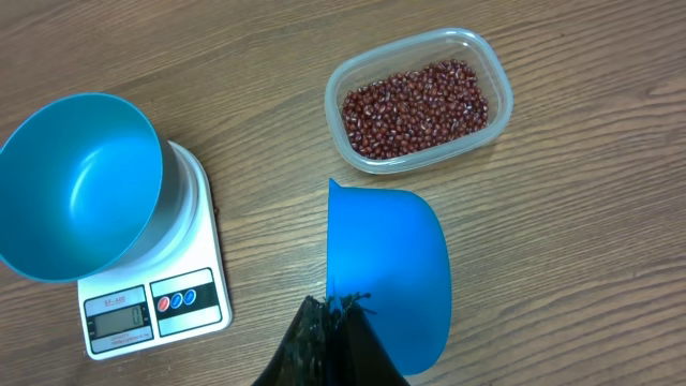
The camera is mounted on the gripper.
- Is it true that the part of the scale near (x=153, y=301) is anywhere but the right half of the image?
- yes
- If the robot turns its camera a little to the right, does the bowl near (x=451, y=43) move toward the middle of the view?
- yes
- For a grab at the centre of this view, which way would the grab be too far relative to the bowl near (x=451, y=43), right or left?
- left
